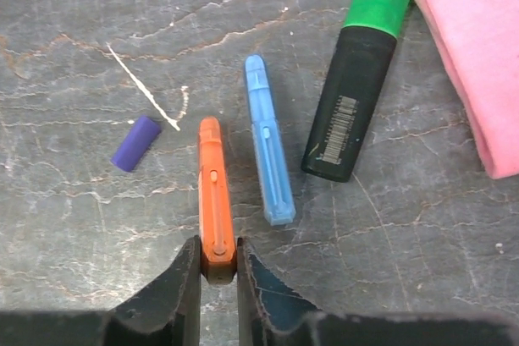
From the camera's view, which side of the purple cap near (x=145, y=131) faces away from the blue marker near (x=279, y=209), left or right, so a sideways reach there won't hit the blue marker near (x=279, y=209)?

left

Plotting raw top-origin pixel (x, y) centers on a standard y-up chart, which point sits nearer the chart's top, the purple cap near (x=145, y=131) or the orange marker near (x=214, y=202)?

the orange marker

Which is horizontally closer to the right edge of the image, the purple cap near (x=145, y=131) or the blue marker near (x=279, y=209)?

the blue marker

If this picture were rotated 90 degrees counterclockwise, which of the purple cap near (x=145, y=131) or the orange marker near (x=214, y=202) would be further left?

the purple cap

